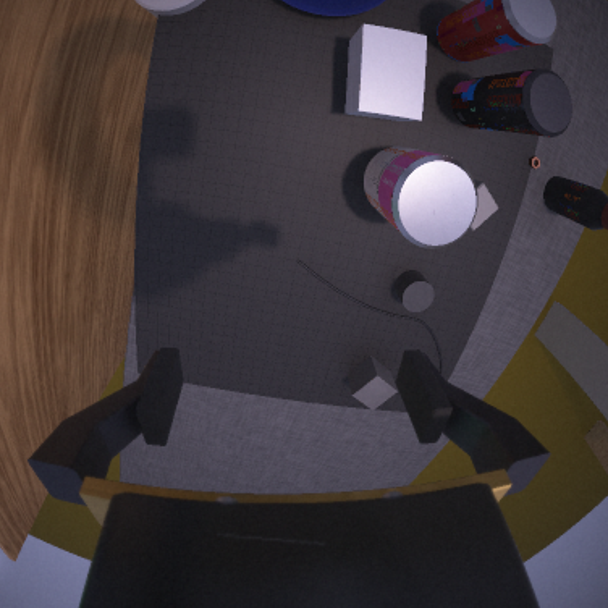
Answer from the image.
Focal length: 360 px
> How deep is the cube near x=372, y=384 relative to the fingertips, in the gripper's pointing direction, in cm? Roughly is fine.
22 centimetres.
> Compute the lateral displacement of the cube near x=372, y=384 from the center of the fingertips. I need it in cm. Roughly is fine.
12 centimetres right.
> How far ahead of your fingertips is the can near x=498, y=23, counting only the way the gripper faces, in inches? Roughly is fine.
6 inches.
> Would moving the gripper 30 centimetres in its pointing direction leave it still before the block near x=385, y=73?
No.
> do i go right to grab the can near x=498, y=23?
Yes.
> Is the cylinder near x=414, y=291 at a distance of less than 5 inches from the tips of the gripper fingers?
No.
